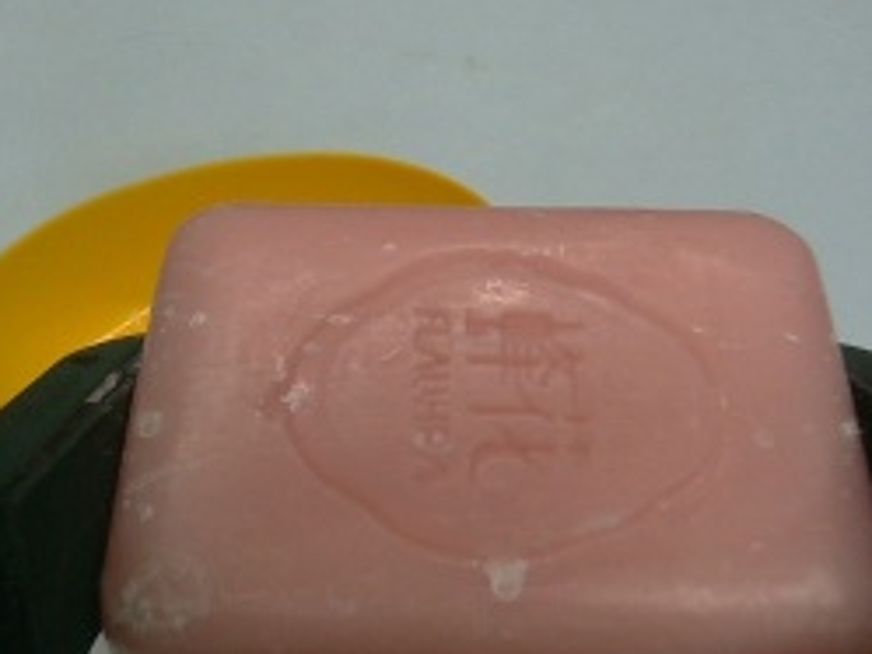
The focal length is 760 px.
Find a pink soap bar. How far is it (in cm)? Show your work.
Pixel: (495, 463)
Endpoints: (127, 439), (858, 452)
Size in the image = sqrt((858 - 127)^2 + (452 - 439)^2) = 731 px
Real size: about 7.3 cm
Distance from the camera = focal length * real size / size in the image = 760 * 7.3 / 731 = 7.6 cm
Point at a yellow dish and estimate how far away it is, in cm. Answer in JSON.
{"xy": [57, 299], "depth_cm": 18.3}
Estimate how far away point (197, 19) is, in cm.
30.3
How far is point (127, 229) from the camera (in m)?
0.186
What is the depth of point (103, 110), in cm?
27.6
